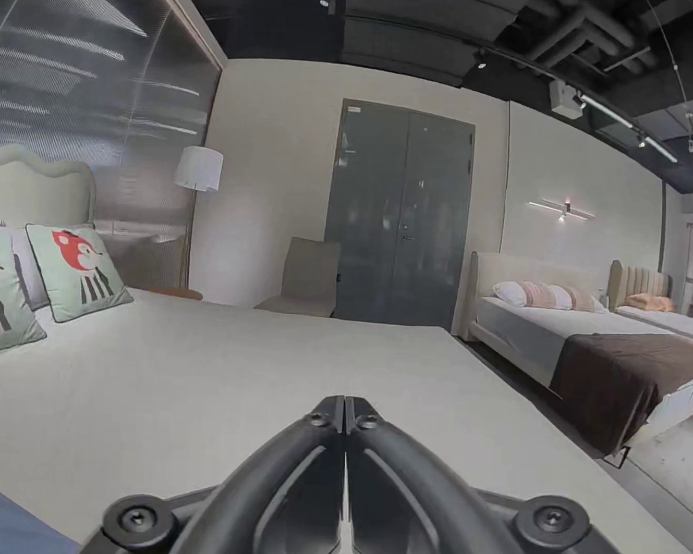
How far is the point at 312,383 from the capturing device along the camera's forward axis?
27.88 inches

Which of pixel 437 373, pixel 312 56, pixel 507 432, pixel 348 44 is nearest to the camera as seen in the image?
pixel 507 432

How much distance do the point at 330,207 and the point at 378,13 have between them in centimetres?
184.9

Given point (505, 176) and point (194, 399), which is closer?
point (194, 399)

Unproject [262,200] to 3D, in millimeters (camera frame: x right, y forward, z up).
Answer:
(-817, 2744, 741)

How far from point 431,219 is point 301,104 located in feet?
5.834

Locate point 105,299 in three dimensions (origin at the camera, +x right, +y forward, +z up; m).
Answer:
(-0.943, 0.912, -0.092)

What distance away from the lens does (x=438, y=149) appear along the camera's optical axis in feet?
9.168

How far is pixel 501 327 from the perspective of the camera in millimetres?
2252

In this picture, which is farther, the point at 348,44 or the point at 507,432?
the point at 348,44

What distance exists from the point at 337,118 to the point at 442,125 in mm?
1111

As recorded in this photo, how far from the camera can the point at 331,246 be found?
6.729 ft

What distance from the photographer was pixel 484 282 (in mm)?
2740

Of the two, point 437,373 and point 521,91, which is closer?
point 437,373

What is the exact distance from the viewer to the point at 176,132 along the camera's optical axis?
6.967ft

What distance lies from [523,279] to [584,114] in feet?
8.817

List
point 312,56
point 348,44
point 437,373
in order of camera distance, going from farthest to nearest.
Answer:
point 312,56 > point 348,44 > point 437,373

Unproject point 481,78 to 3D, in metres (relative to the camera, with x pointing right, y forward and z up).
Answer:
(1.561, 2.700, 2.305)

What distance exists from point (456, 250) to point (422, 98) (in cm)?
168.0

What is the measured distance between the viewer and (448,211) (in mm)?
2886

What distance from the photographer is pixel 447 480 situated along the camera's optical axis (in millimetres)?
61

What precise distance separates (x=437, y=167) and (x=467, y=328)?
1695mm

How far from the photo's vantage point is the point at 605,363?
1095 mm
